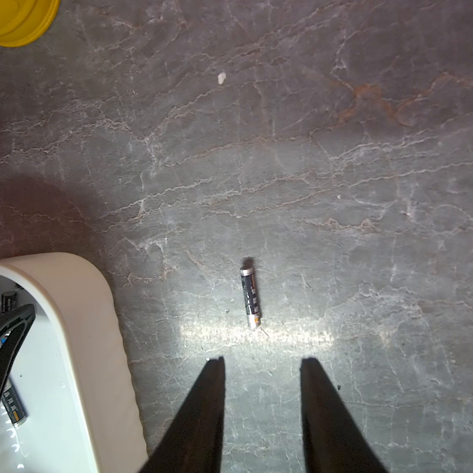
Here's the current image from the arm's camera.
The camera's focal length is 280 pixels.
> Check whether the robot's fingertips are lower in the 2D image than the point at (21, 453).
no
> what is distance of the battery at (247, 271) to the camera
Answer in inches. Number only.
8.1
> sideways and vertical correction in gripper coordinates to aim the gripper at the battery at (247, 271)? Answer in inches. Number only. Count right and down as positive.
(-0.3, 1.5)
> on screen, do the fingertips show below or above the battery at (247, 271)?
below
